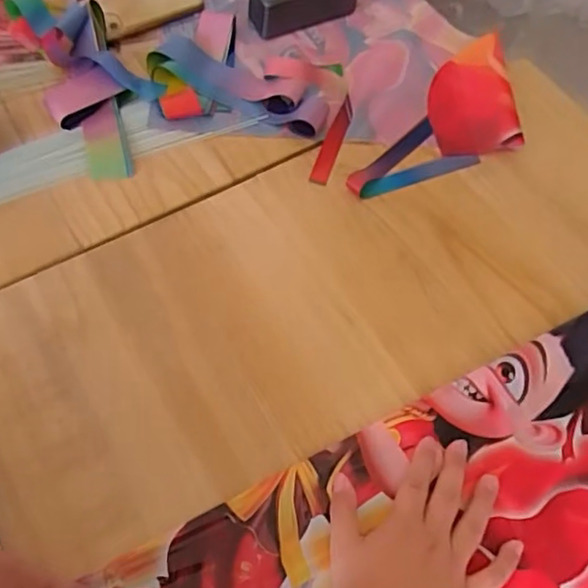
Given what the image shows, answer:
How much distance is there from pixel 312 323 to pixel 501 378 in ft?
0.58

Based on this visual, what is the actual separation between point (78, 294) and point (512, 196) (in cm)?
46.5

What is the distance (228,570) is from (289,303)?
256mm

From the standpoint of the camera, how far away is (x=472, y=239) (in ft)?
2.10

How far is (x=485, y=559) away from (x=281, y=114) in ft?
1.62

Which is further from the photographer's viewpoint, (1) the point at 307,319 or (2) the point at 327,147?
(2) the point at 327,147

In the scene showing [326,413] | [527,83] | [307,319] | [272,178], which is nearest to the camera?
[326,413]

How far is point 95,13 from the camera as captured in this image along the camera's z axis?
2.264 feet

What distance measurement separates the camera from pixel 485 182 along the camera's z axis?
681mm

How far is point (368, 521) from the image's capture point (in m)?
0.48

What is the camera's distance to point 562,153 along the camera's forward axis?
2.301 feet

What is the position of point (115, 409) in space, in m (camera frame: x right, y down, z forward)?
(-0.163, 0.105, 0.510)

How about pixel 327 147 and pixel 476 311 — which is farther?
pixel 327 147

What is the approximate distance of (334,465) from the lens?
50.4cm

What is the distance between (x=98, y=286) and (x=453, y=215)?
378 millimetres

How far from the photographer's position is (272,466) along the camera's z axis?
0.50m

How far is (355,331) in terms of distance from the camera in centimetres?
57.7

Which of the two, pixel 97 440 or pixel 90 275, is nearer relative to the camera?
pixel 97 440

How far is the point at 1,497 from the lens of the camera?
0.46 m

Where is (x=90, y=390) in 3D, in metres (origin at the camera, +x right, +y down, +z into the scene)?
(-0.187, 0.089, 0.513)

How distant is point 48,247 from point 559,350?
1.656ft

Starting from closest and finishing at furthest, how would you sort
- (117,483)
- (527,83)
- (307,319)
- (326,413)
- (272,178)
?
(117,483)
(326,413)
(307,319)
(272,178)
(527,83)

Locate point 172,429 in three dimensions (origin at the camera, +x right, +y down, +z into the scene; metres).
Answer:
(-0.110, 0.122, 0.509)
